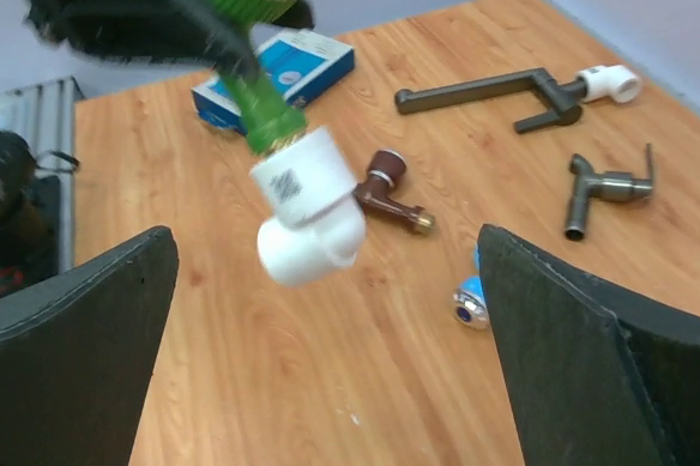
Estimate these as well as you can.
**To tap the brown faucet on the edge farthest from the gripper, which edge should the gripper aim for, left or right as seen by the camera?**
Right

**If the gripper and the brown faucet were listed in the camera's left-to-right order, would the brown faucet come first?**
No

